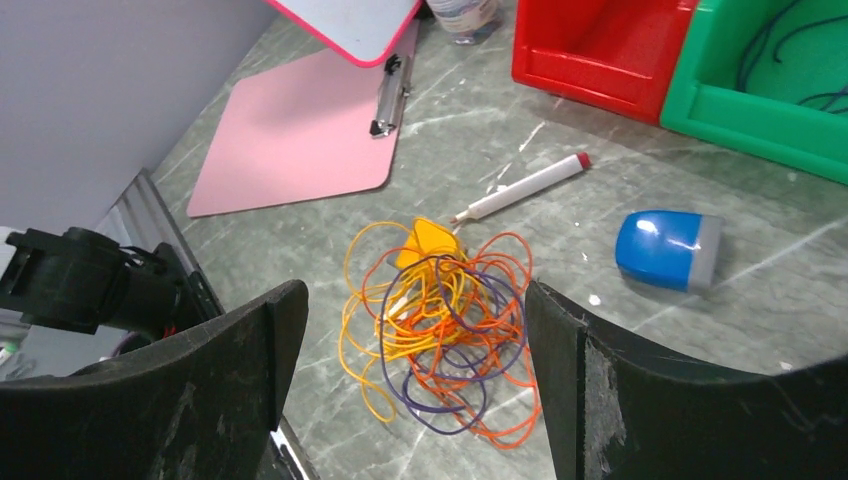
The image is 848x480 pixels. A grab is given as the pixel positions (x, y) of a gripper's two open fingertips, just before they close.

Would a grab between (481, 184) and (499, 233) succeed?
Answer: Yes

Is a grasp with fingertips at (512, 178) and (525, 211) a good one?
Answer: Yes

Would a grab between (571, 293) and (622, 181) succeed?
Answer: No

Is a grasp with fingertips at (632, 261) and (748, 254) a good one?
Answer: No

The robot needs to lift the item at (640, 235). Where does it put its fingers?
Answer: [[601, 243], [738, 266]]

